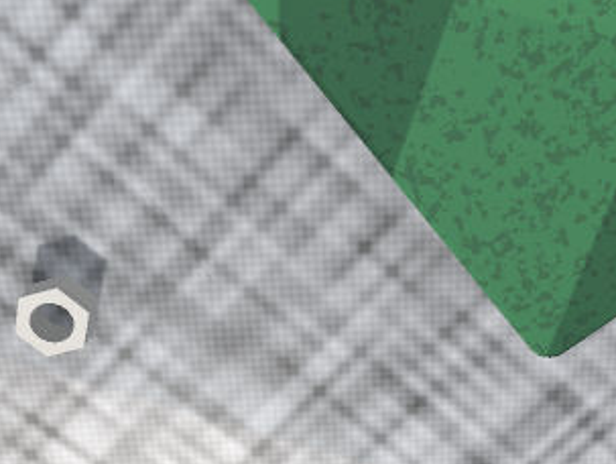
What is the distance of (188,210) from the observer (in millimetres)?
167

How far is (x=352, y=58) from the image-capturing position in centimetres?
11.6

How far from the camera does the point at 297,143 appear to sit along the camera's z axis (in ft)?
0.529

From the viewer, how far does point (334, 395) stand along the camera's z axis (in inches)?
7.03

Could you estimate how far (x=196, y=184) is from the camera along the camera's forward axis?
0.541 ft

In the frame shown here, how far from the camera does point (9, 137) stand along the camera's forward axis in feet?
0.538

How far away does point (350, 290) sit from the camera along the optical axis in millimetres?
170

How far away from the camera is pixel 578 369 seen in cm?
17.4

